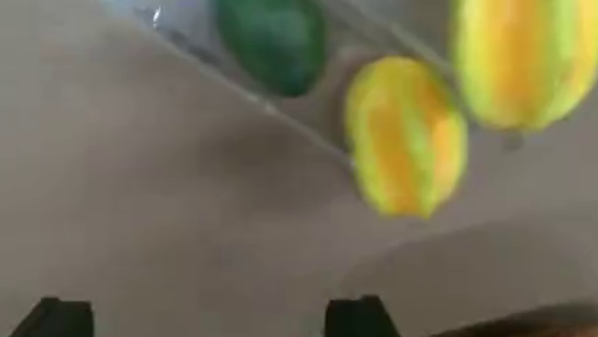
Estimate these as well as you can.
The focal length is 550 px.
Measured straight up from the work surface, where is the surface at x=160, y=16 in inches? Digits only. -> 0.0
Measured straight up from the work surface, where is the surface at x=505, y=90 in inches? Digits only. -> 5.6
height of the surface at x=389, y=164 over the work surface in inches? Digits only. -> 3.4
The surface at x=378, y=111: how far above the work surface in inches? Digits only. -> 3.3
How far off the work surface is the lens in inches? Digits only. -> 15.0
